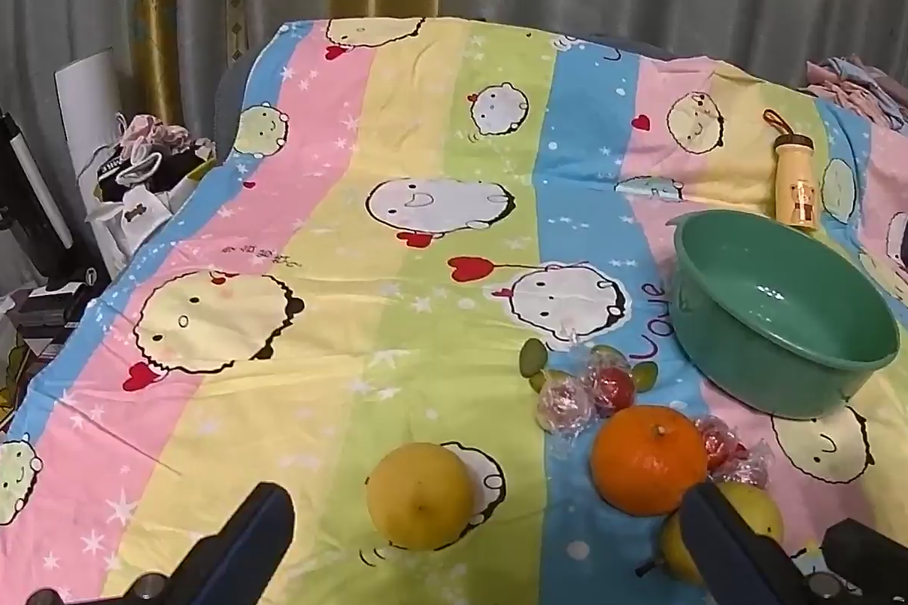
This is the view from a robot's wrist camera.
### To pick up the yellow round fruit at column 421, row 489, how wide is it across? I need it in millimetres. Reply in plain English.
The yellow round fruit at column 421, row 489 is approximately 50 mm in width.

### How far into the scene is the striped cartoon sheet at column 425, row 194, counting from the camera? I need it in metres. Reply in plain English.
Along the camera's viewing axis, the striped cartoon sheet at column 425, row 194 is 0.515 m out.

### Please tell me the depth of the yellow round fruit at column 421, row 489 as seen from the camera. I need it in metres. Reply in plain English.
Looking through the camera, the yellow round fruit at column 421, row 489 is about 0.194 m away.

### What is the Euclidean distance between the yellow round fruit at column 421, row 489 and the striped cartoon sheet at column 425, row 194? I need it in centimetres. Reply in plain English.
The estimated distance from the striped cartoon sheet at column 425, row 194 to the yellow round fruit at column 421, row 489 is 40.9 cm.

